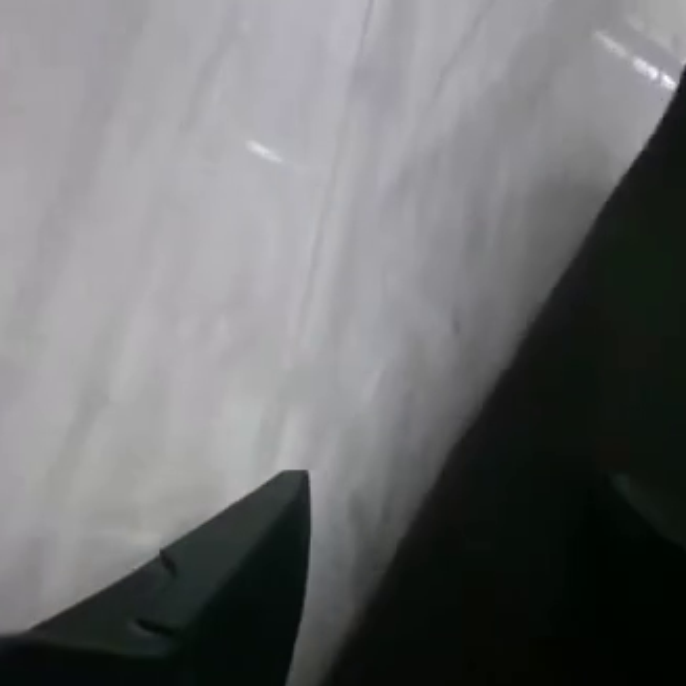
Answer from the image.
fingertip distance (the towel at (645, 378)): 0.047 meters
